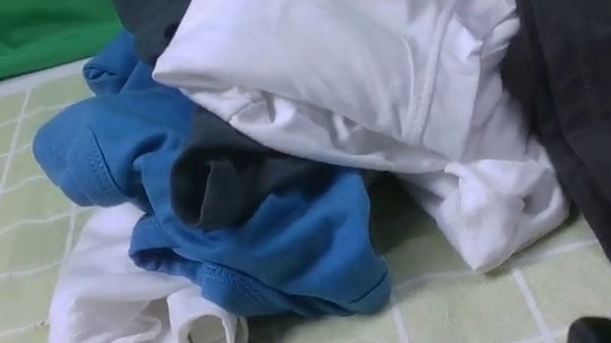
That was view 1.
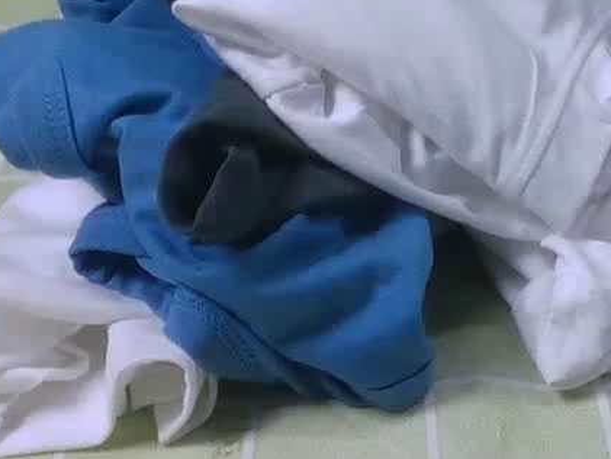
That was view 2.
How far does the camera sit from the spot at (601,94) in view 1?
~400 mm

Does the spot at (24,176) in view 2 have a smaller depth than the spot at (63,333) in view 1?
No

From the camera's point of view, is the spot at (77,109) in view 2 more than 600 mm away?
No

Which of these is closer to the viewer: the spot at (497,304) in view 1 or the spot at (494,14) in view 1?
The spot at (497,304) in view 1

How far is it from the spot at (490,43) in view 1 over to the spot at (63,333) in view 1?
~203 mm

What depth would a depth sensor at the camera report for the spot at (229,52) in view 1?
~351 mm

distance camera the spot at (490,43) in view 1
~380 mm

